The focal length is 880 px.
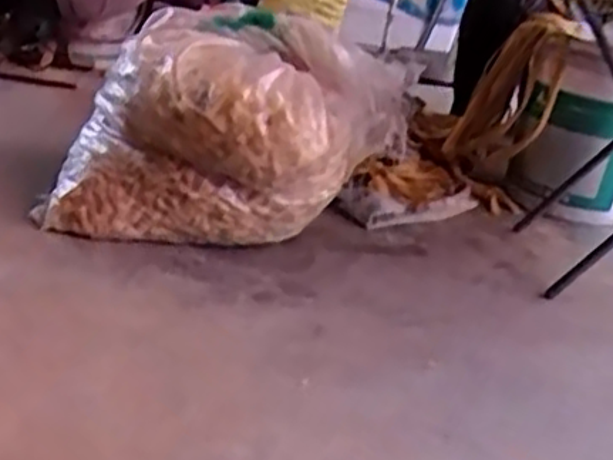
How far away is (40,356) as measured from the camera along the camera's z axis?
110.6cm

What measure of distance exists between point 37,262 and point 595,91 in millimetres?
1048

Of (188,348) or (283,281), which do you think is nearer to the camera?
(188,348)

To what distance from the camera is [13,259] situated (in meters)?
1.39

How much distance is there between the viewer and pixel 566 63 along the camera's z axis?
1.75 m

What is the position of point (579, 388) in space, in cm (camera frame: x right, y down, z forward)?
(35.9, 20.8, 117.5)

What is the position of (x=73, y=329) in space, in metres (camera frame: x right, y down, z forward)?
(-0.318, 0.136, 1.184)

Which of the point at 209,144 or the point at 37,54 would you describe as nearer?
the point at 209,144

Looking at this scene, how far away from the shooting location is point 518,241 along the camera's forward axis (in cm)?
173.3

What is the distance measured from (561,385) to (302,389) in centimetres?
36.1

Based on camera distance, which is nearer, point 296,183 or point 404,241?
point 296,183

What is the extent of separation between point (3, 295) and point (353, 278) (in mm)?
583

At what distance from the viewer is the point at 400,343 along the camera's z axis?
126.4 centimetres

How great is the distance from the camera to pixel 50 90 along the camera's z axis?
2204 mm

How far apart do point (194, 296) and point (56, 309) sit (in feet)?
0.66

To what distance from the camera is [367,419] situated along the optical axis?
1051 mm

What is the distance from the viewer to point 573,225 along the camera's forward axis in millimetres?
1875

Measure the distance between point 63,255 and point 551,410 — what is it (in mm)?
780

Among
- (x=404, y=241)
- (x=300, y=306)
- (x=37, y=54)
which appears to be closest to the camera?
(x=300, y=306)

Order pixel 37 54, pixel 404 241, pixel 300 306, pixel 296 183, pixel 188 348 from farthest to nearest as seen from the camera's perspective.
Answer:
pixel 37 54 > pixel 404 241 > pixel 296 183 > pixel 300 306 > pixel 188 348

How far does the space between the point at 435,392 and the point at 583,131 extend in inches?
31.60

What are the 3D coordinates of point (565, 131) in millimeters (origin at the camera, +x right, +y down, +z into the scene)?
(529, -200, 1837)

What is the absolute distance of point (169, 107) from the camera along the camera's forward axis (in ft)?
4.53
